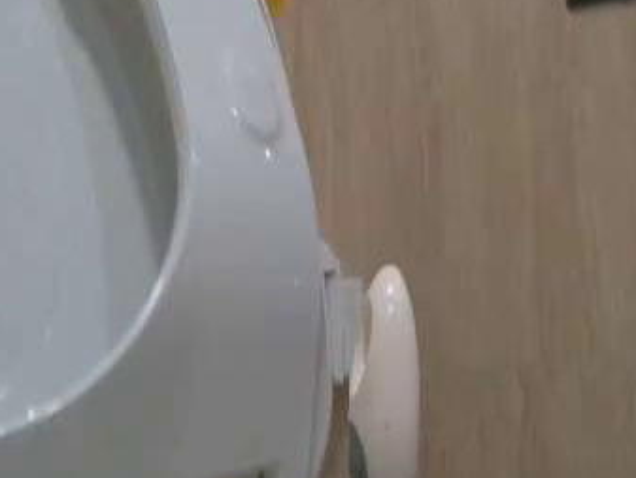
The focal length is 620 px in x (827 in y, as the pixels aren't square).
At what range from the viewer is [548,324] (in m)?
0.535

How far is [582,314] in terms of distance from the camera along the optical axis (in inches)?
20.19

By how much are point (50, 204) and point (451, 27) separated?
43.7 centimetres

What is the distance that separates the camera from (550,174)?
1.792 feet

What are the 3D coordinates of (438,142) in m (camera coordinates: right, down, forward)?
(0.123, -0.074, 0.640)

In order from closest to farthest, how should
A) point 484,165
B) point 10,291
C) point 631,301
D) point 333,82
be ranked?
point 10,291
point 631,301
point 484,165
point 333,82

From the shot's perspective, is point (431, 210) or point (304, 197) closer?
point (304, 197)

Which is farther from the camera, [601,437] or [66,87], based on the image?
[601,437]

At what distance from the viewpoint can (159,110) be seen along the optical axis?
0.341 m

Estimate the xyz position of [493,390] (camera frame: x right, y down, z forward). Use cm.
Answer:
(16.6, 10.8, 56.9)

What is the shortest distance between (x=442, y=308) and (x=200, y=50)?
367 millimetres

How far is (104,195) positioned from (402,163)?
38.6 cm

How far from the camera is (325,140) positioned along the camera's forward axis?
2.499 ft

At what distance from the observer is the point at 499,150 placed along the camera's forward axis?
1.926 ft

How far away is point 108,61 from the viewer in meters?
0.365

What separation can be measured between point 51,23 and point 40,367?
0.503 feet

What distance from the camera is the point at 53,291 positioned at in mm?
324
